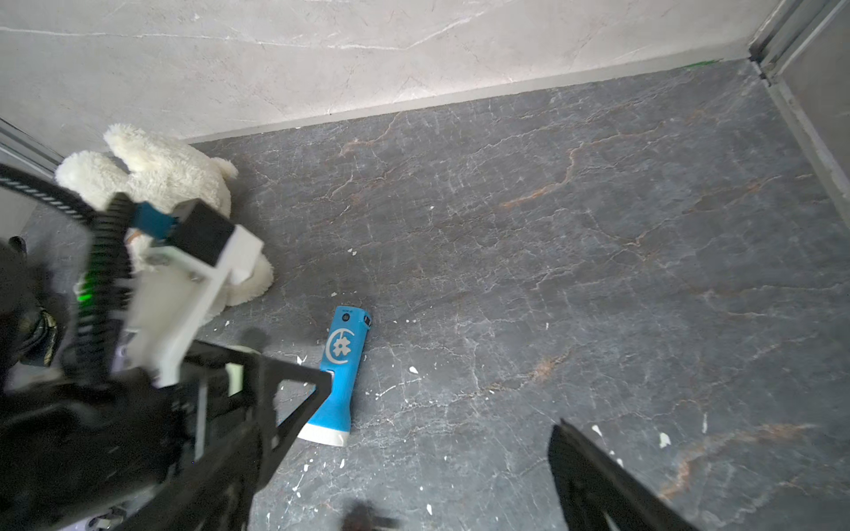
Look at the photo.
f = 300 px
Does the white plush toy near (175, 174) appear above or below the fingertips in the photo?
Above.
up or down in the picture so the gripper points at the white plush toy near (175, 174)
Up.
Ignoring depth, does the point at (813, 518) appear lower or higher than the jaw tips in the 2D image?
Lower.
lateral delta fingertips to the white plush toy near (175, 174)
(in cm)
Left 27.5 cm.
